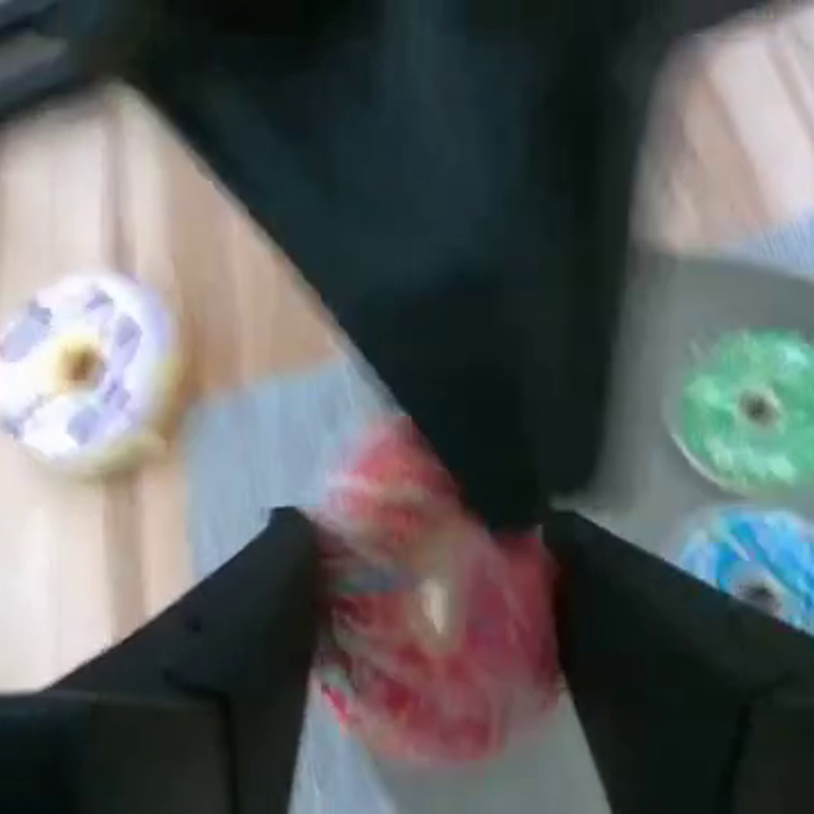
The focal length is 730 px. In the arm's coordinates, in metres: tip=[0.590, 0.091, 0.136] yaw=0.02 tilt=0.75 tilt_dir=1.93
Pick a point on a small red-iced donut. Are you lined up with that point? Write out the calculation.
Small red-iced donut: pixel (423, 609)
Going straight down, the gripper lands at: (430, 536)
Offset right in the image: about 0.002 m
Offset up in the image: about -0.011 m
Image right, in the arm's axes = (cos(yaw), sin(yaw)) = (cos(0.02), sin(0.02)) = (1.000, 0.020)
Image up, in the arm's axes = (-sin(yaw), cos(yaw)) = (-0.020, 1.000)
Move = offset right * image right + offset up * image up = 0.002 * (1.000, 0.020) + (-0.011) * (-0.020, 1.000) = (0.002, -0.011) m
New position = tip + move = (0.590, 0.091) + (0.002, -0.011) = (0.592, 0.080) m
Distance to move = sqrt(0.002^2 + (-0.011)^2) = 0.011 m
Lined up (within 0.02 m)? 0.011 < 0.02, so yes
